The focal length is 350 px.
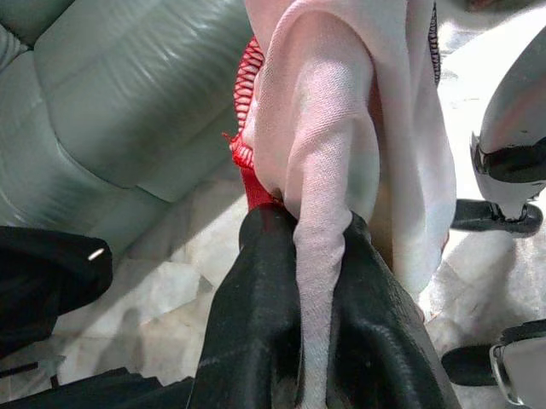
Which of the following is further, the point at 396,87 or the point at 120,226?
the point at 120,226

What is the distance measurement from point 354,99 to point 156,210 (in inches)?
34.34

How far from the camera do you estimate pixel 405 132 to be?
0.08 metres

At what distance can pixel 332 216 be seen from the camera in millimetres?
62

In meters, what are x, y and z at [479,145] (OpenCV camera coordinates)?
(0.261, -0.074, 0.440)

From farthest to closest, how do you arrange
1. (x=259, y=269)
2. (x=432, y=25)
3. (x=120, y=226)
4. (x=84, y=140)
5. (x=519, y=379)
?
(x=120, y=226) > (x=84, y=140) > (x=519, y=379) > (x=432, y=25) > (x=259, y=269)

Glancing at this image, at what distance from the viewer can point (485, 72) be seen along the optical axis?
813 mm

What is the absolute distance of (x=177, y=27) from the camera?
2.028 feet

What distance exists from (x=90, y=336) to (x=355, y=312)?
1106 mm

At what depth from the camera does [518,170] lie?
16.21 inches

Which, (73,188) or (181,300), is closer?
(73,188)

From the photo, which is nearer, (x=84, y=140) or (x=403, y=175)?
(x=403, y=175)

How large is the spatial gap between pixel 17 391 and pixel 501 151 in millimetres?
1267

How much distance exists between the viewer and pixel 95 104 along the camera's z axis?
0.63m

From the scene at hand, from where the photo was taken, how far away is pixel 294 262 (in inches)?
2.48

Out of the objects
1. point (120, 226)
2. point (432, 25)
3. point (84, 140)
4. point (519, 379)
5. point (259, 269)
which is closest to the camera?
point (259, 269)

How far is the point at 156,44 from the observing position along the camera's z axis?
621 millimetres

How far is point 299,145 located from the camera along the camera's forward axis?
0.06 meters

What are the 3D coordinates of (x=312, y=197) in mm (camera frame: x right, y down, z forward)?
(7, -1, 63)

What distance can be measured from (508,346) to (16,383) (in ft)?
3.90

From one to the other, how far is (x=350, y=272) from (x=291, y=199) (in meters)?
0.02

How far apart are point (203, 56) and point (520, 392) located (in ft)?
2.15

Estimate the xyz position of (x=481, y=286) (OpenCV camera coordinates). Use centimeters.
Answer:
(40.3, 16.5, 67.3)
